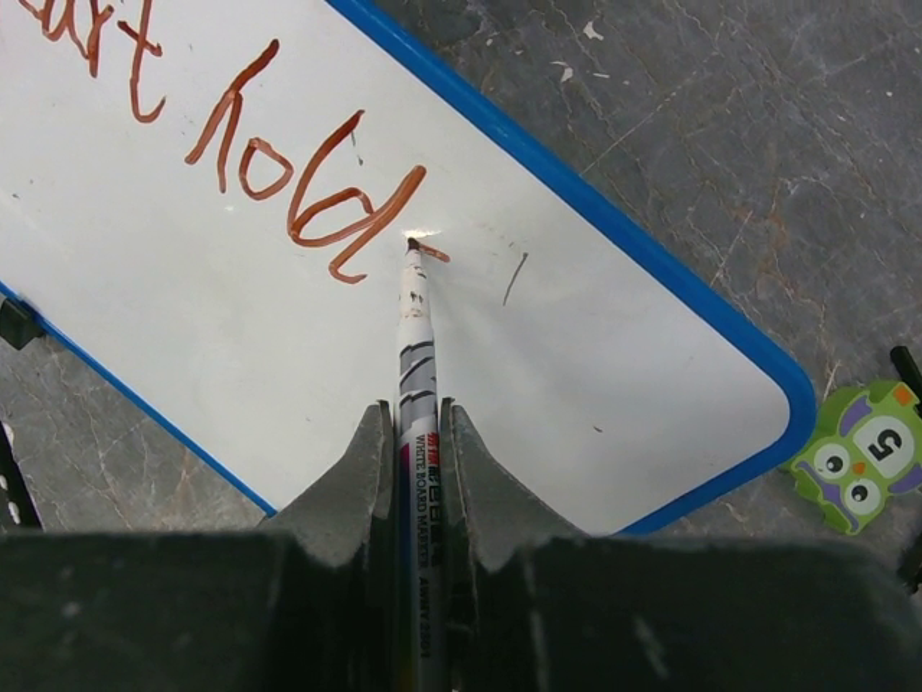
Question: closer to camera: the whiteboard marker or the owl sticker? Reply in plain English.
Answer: Of the two, the whiteboard marker and the owl sticker, the one nearest the camera is the whiteboard marker.

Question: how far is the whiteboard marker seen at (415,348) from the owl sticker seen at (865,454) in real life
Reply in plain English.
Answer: A straight line from the owl sticker to the whiteboard marker would be 26.9cm long.

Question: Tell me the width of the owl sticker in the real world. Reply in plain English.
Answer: The estimated width of the owl sticker is 6.7cm.

